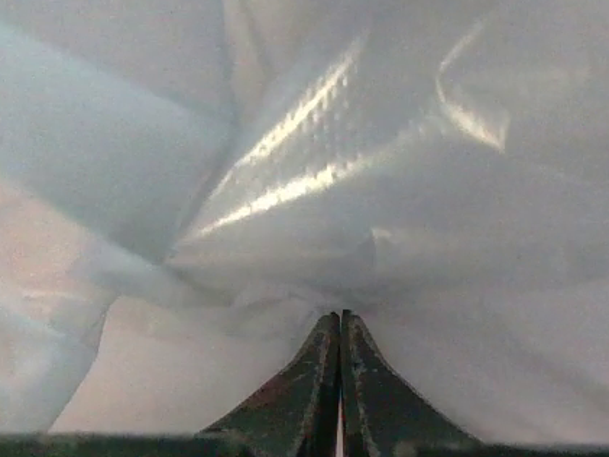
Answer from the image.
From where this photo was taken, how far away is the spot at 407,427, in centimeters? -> 7.5 cm from the camera.
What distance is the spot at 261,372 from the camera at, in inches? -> Depth: 6.5 in.
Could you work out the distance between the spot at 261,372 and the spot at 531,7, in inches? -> roughly 4.6 in
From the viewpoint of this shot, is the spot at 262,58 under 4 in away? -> No
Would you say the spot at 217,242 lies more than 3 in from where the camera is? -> Yes
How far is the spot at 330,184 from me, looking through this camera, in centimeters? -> Looks like 14.1 cm.
